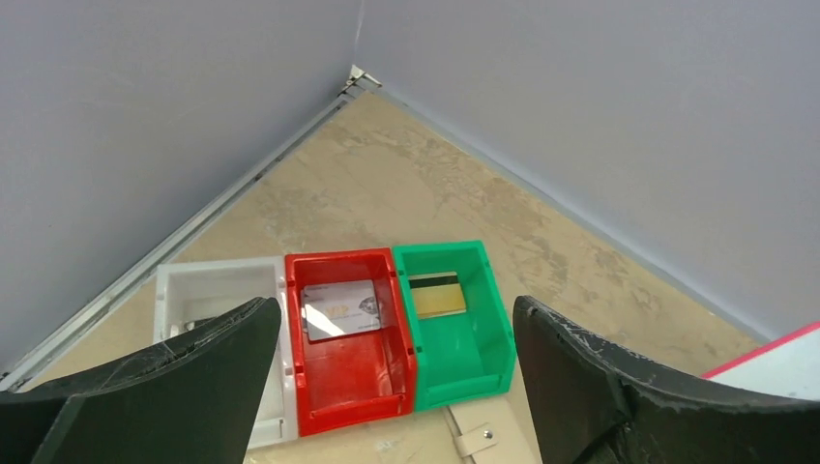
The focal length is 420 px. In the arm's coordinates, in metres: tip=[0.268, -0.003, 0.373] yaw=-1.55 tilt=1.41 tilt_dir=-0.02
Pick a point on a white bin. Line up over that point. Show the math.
White bin: pixel (203, 289)
Going straight down, the gripper lands at: (319, 429)
Error right in the image ≈ -0.140 m
Error up in the image ≈ 0.134 m
Image right, in the arm's axes = (cos(yaw), sin(yaw)) = (cos(-1.55), sin(-1.55)) = (0.021, -1.000)
Image up, in the arm's axes = (-sin(yaw), cos(yaw)) = (1.000, 0.021)
Move = error right · image right + error up · image up = -0.140 · (0.021, -1.000) + 0.134 · (1.000, 0.021) = (0.131, 0.143) m
Goal = tip + move = (0.268, -0.003) + (0.131, 0.143) = (0.399, 0.140) m
Length of the move = √(0.131² + 0.143²) = 0.194 m
Already lined up (within 0.02 m)? 0.194 ≥ 0.02, so no
